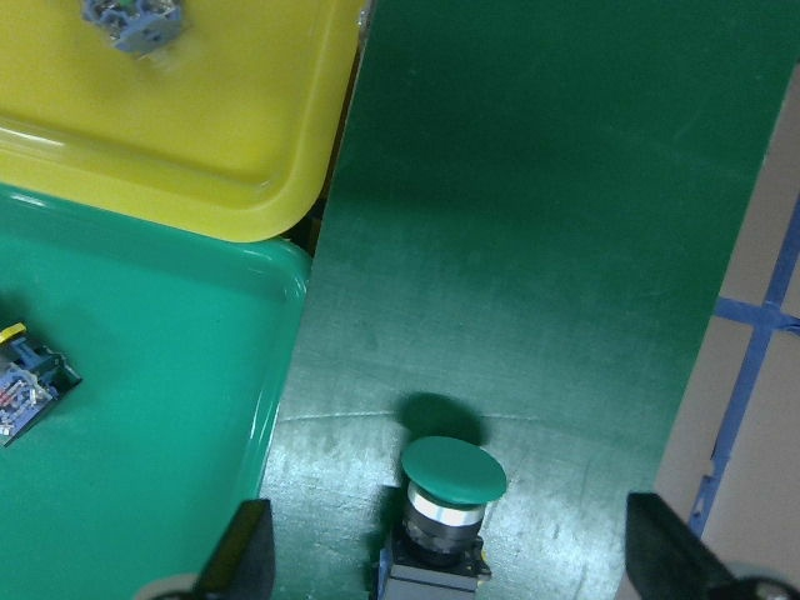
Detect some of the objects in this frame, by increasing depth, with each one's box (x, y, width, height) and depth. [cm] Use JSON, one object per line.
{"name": "green push button", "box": [401, 436, 107, 69], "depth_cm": 21.0}
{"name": "blue electrical component", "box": [0, 322, 81, 124], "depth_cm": 25.8}
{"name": "yellow tray", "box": [0, 0, 364, 241], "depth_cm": 26.9}
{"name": "green tray", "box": [0, 186, 308, 414], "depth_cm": 28.5}

